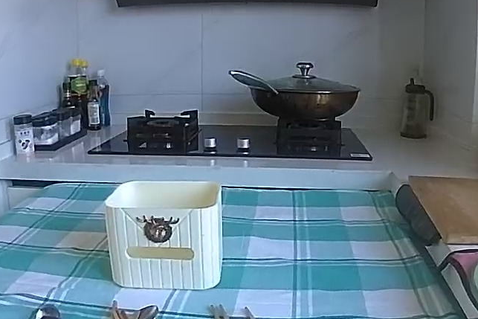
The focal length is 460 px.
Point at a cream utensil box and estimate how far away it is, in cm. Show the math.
Location: (164, 227)
Endpoints: (107, 235), (221, 235)
Apparent span = 221 - 107 = 114 px
Actual span: about 16.3 cm
Depth = focal length * actual span / apparent span = 460 * 16.3 / 114 = 65.8 cm
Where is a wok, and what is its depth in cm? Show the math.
Location: (300, 97)
Endpoints: (250, 92), (358, 92)
Apparent span = 358 - 250 = 108 px
Actual span: about 30.3 cm
Depth = focal length * actual span / apparent span = 460 * 30.3 / 108 = 129.1 cm
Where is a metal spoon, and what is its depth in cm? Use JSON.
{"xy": [143, 318], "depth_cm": 54.0}
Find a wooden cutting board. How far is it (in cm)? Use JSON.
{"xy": [470, 210], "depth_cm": 73.8}
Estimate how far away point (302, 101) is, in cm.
120.7
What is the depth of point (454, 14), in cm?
118.0
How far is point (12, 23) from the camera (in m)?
1.12
